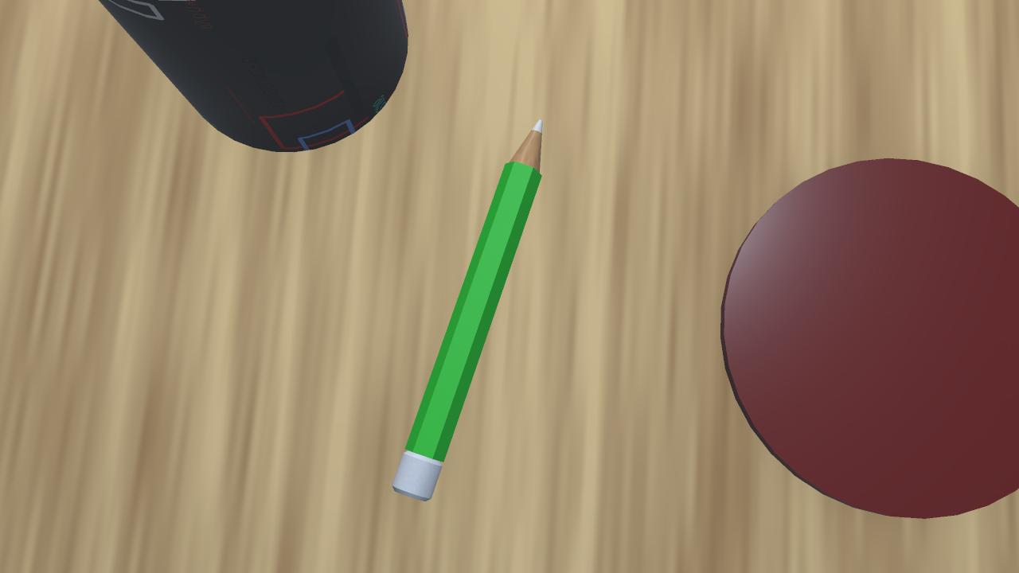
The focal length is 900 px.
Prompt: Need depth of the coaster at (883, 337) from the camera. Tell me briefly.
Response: About 224 mm.

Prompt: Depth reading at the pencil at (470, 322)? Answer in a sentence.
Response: I'd estimate 219 mm.

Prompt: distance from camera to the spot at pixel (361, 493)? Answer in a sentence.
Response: The depth is 220 mm.

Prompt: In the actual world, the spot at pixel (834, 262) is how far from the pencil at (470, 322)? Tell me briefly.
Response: About 93 mm, straight-line.

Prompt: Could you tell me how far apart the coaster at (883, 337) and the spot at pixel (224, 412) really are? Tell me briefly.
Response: 164 mm

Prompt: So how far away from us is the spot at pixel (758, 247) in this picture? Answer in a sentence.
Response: I'd say 228 mm.

